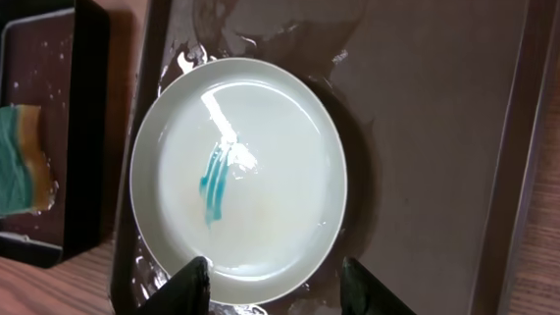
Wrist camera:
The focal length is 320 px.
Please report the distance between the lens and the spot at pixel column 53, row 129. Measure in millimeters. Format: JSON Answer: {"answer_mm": 339}
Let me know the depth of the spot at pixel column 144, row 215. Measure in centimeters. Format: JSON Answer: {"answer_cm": 27.3}
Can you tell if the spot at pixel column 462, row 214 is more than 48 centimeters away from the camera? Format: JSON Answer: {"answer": false}
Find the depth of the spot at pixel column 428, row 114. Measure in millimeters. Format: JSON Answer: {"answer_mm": 211}
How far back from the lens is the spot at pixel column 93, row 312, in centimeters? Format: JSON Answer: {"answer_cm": 31.8}
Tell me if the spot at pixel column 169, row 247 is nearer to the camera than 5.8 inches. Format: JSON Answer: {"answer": false}
